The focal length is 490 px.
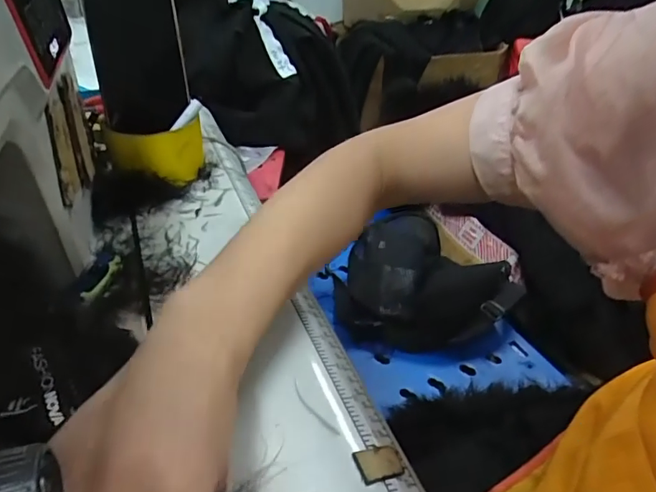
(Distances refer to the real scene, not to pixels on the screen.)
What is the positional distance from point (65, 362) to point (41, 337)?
17 millimetres

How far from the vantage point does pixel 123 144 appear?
429mm

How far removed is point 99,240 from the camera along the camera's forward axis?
384mm

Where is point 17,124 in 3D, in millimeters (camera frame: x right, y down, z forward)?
(-157, -62, 246)

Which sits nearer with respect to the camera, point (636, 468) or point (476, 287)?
point (636, 468)

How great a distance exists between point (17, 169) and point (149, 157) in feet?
0.618

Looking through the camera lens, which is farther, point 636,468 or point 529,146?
point 636,468

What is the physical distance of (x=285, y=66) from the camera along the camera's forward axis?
123.9cm

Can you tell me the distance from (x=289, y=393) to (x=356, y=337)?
0.418 metres

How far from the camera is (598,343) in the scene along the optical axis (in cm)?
78.7

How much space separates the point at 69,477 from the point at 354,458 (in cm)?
13.3

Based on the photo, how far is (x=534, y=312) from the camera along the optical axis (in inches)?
30.51

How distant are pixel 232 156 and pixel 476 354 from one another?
1.423 feet

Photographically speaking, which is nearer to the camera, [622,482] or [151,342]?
[151,342]

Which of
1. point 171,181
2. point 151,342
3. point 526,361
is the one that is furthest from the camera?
point 526,361

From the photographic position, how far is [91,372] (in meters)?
0.260

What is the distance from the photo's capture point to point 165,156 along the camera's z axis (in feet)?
1.458

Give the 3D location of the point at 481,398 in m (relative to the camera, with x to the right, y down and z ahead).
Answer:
(0.194, 0.192, 0.612)

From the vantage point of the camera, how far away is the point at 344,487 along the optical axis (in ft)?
0.769

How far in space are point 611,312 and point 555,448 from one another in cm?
43.8

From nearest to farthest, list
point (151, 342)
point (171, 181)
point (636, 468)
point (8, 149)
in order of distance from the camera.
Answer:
1. point (151, 342)
2. point (8, 149)
3. point (636, 468)
4. point (171, 181)

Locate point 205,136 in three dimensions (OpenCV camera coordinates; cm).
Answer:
(-14.1, -12.6, 55.9)

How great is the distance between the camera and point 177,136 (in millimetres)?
432
